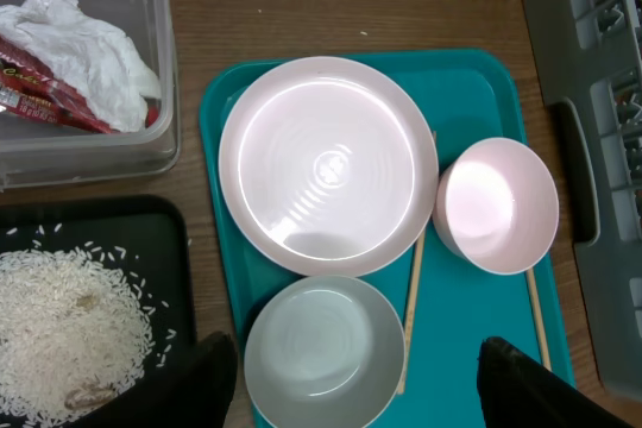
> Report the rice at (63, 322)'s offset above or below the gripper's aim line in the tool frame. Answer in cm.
down by 11.4 cm
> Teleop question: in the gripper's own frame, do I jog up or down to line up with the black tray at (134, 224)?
down
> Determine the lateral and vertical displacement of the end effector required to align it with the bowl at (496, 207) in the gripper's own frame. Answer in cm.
right by 13.5 cm / down by 8.8 cm
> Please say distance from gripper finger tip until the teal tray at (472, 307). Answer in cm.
30.3 cm
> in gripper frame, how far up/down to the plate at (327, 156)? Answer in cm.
down by 3.0 cm
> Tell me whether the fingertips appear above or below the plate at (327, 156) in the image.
below
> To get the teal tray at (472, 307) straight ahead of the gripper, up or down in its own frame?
down
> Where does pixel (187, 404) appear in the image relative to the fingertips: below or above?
below
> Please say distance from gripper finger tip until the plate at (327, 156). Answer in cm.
25.9 cm
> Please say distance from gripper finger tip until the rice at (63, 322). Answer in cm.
27.2 cm
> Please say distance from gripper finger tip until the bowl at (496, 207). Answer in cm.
31.7 cm
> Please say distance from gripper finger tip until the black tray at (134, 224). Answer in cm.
25.9 cm
